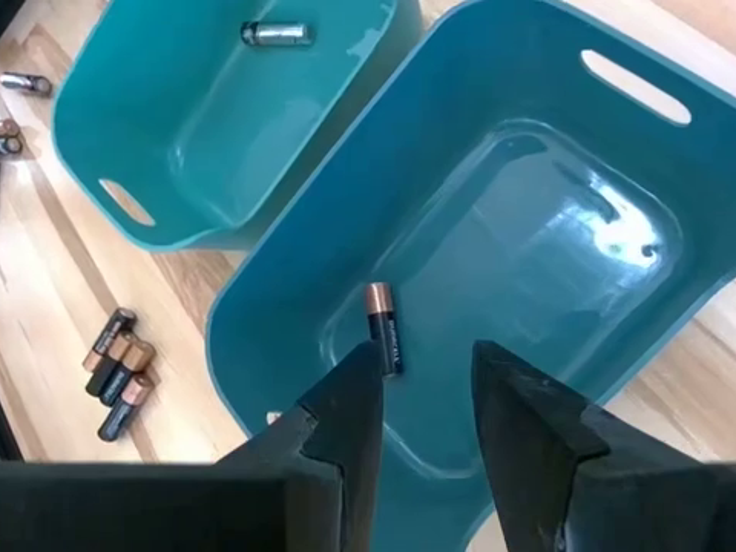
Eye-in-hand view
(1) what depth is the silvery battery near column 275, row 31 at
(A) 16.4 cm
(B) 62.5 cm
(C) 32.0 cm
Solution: C
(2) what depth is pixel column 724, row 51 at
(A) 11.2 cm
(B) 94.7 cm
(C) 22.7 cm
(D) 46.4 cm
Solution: C
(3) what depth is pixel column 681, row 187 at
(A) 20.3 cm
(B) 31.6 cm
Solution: A
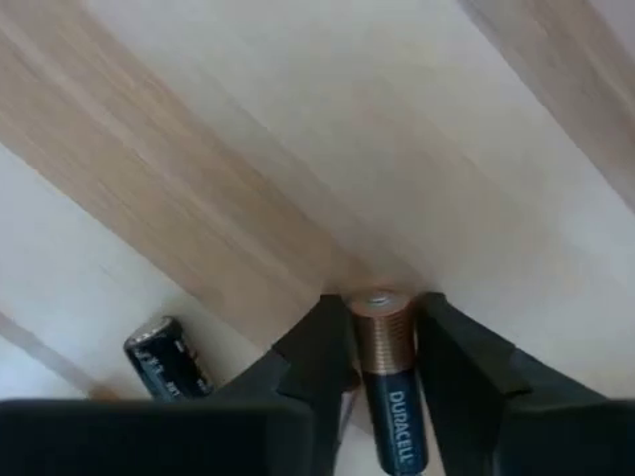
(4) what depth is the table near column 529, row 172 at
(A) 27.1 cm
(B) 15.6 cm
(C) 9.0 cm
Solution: C
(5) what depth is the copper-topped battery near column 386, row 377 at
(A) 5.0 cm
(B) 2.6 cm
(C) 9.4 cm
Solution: C
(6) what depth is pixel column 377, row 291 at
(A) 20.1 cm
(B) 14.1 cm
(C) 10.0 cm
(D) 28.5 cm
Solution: C
